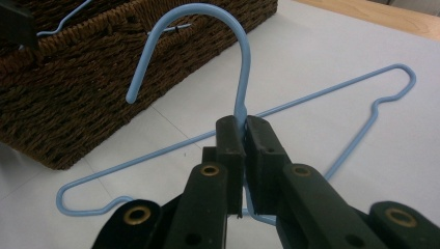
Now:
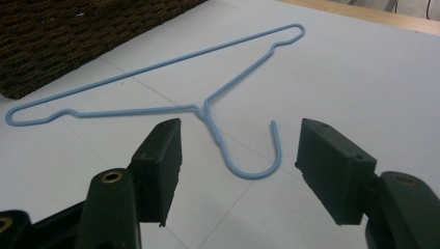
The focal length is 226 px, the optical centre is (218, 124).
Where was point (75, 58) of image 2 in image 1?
[125, 114]
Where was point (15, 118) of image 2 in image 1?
[66, 203]
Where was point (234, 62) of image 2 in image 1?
[325, 129]
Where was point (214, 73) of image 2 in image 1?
[301, 146]
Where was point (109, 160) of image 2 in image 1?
out of view
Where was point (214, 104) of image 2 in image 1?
hidden
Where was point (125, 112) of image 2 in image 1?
hidden
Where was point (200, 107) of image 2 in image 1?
hidden
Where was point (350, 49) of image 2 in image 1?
out of view
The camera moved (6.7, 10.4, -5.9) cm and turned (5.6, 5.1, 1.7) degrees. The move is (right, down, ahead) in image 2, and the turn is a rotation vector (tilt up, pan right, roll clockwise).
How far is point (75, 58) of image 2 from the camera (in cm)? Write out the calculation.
In image 1: (125, 114)
Lens distortion: small
Corrected for the turn = (125, 114) rotated by (-5.6, -5.1, -1.7) degrees = (100, 139)
Shift in y = 139 - 58 = 81 px
Pixels from centre = 139 - 124 = 15 px
Depth = (focal length · move down - pixels from centre · move ahead) / shift = (226 · 10.4 - 15 · (-5.9)) / 81 = (2350.4 - (-88.5)) / 81 = 2438.9 / 81 = 30.1 cm
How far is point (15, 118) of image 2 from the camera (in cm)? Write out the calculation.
In image 1: (66, 203)
Lens distortion: small
Corrected for the turn = (66, 203) rotated by (-5.6, -5.1, -1.7) degrees = (30, 241)
Shift in y = 241 - 118 = 123 px
Pixels from centre = 241 - 124 = 117 px
Depth = (focal length · move down - pixels from centre · move ahead) / shift = (226 · 10.4 - 117 · (-5.9)) / 123 = (2350.4 - (-690.3)) / 123 = 3040.7 / 123 = 24.7 cm
